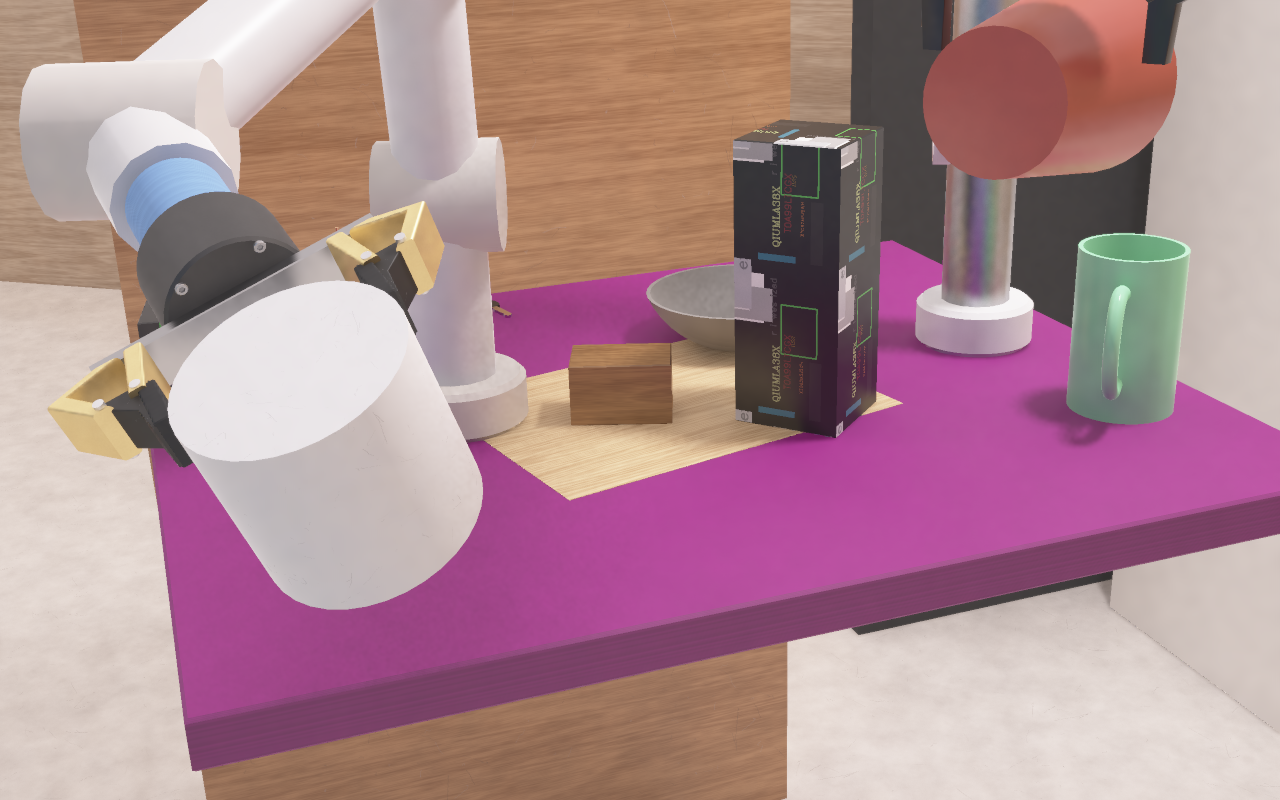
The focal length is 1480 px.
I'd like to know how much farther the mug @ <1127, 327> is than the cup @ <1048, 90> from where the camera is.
~0.372 m.

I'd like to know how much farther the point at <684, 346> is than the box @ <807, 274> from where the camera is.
~0.211 m.

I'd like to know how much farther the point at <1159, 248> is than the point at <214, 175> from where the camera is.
~0.351 m.

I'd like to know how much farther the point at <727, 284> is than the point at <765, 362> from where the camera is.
~0.239 m.

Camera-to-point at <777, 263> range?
~0.959 m.

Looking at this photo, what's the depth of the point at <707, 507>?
~0.890 m.

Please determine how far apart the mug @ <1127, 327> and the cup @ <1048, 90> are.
~0.410 m.

